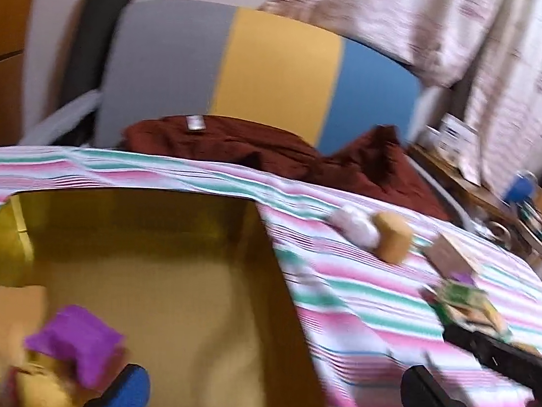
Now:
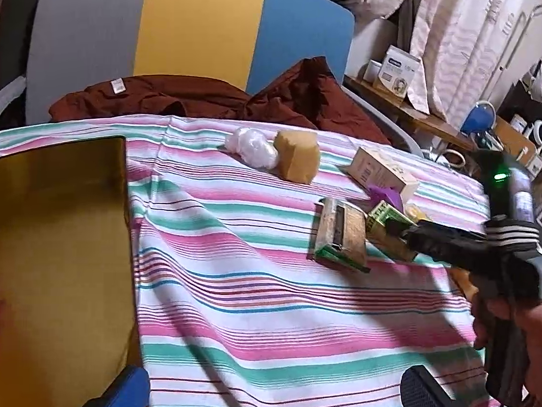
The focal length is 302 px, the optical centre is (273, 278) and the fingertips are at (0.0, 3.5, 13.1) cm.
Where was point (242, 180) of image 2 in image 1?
[349, 258]
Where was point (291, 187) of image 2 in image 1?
[388, 269]
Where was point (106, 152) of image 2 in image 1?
[231, 210]
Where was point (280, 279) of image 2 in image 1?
[392, 359]
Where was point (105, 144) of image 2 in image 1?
[233, 202]
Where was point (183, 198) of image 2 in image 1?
[308, 272]
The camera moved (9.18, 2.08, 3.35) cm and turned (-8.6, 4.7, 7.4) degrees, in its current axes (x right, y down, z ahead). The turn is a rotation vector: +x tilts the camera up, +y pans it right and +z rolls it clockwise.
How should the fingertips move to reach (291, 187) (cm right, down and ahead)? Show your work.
Same point in image 1: (388, 269)
Lens distortion: too large to triangulate
Estimated depth ≈ 35.5 cm
Right of the camera ≈ 2.2 cm
Down from the camera ≈ -11.1 cm
From the fingertips = (right, down, depth) - fingertips = (2.2, -11.1, 35.5) - (0.0, 3.5, 13.1) = (2.2, -14.6, 22.4) cm
Between the fingers? no
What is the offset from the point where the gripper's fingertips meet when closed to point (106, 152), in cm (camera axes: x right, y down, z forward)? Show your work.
Same point in image 1: (231, 210)
Lens distortion: too large to triangulate
Estimated depth ≈ 25.0 cm
Right of the camera ≈ -16.8 cm
Down from the camera ≈ -12.6 cm
From the fingertips = (right, down, depth) - fingertips = (-16.8, -12.6, 25.0) - (0.0, 3.5, 13.1) = (-16.8, -16.1, 11.9) cm
Between the fingers? no
